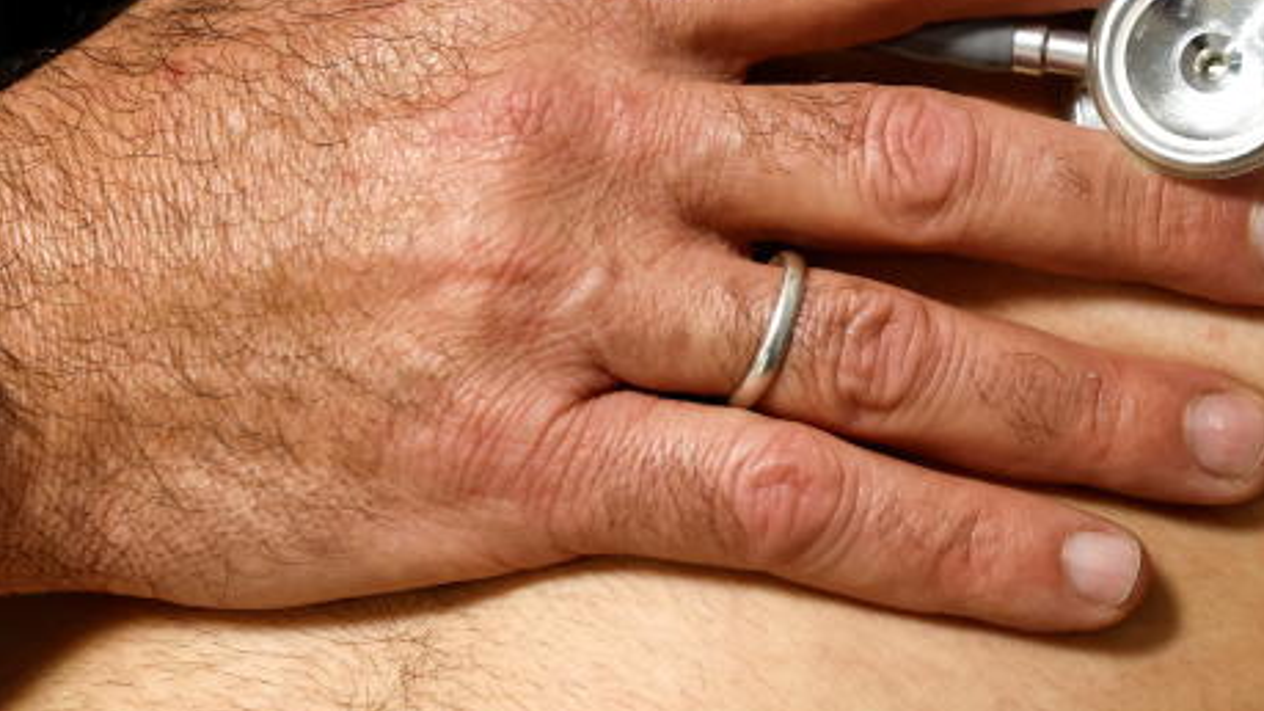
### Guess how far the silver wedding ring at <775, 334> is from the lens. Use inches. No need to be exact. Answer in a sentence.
The range from the camera to the silver wedding ring at <775, 334> is 13 inches.

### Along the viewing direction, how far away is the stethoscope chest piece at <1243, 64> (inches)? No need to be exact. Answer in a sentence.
Relative to the camera, the stethoscope chest piece at <1243, 64> sits at a depth of 13 inches.

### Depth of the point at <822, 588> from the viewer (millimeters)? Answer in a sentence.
From the viewpoint of this photo, the point at <822, 588> is 332 millimeters away.

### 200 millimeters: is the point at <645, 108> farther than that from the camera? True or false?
true

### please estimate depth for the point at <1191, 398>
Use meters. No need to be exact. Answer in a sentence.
The distance between the lens and the point at <1191, 398> is 0.33 meters.

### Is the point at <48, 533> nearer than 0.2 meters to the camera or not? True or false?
false

